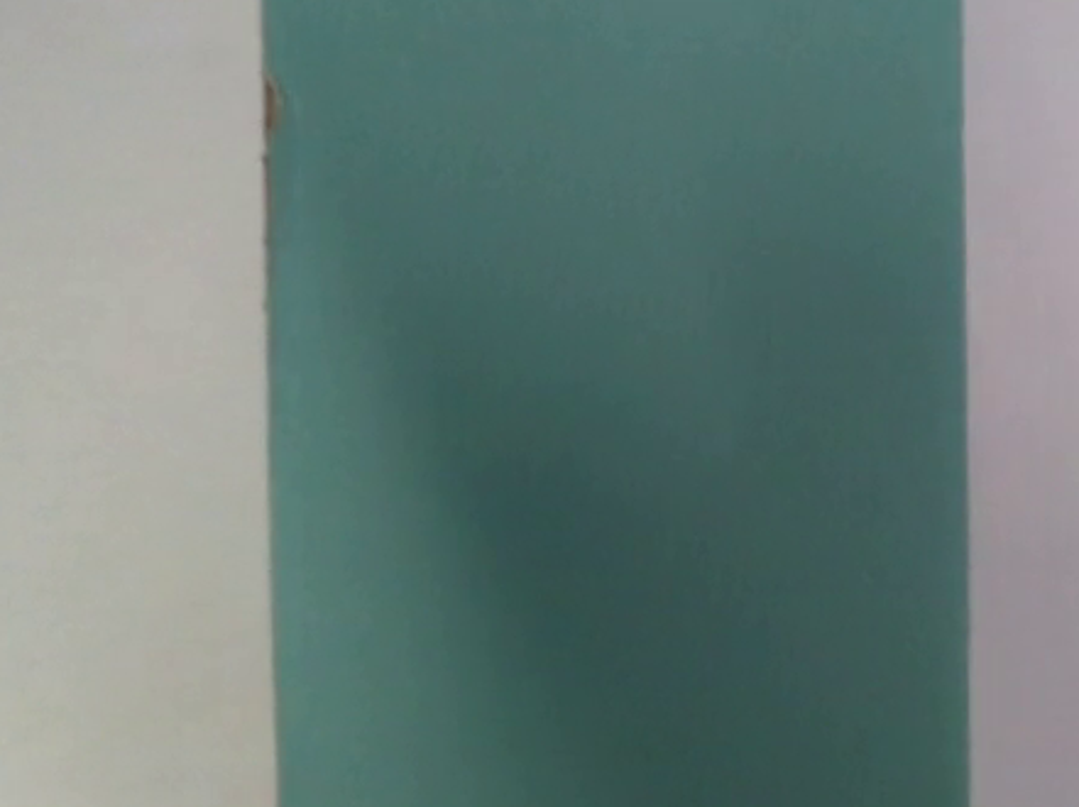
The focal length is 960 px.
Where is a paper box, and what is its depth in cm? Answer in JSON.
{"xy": [617, 534], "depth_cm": 5.5}
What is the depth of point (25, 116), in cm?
13.2
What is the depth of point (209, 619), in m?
0.14
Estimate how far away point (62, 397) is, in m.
0.14
